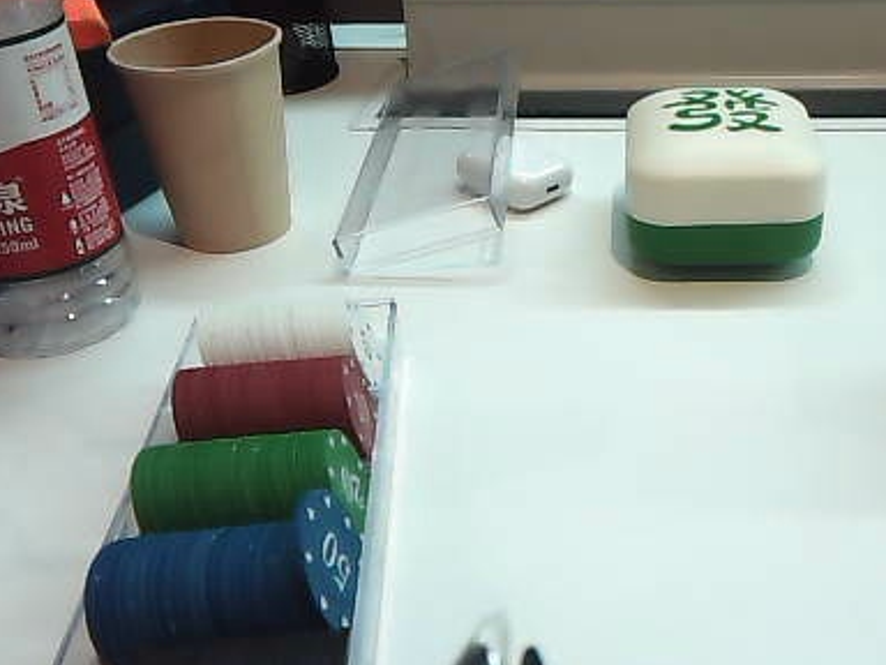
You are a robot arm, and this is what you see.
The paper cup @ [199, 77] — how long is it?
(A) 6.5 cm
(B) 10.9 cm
(B) 10.9 cm
